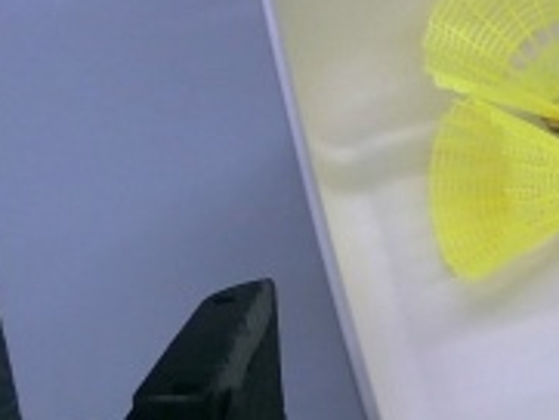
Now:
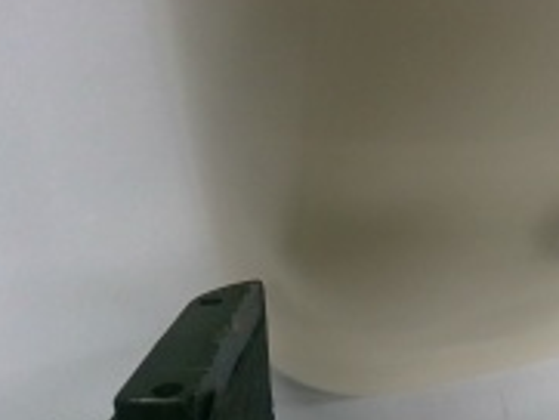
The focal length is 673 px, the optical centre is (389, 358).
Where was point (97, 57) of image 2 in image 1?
[309, 381]
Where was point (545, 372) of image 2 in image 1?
out of view
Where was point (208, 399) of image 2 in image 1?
on the gripper
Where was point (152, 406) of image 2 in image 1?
on the gripper
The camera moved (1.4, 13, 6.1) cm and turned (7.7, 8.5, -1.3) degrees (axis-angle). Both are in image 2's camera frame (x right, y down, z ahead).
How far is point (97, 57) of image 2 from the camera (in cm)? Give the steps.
Same point in image 1: (309, 381)
Lens distortion: small
Without the rotation = (309, 381) rotated by (-7.7, -8.5, 1.3) degrees = (202, 472)
Shift in y = 472 − 57 = 415 px
Pixels from centre = 472 − 358 = 114 px
Depth = (focal length × move down − pixels from centre × move ahead) ÷ shift = (673 × 13 − 114 × 6.1) ÷ 415 = (8749 − 695.4) ÷ 415 = 8053.6 ÷ 415 = 19.4 cm
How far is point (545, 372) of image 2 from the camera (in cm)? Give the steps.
Same point in image 1: out of view, so can't triangulate
Depth by eye ≈ 18.2 cm
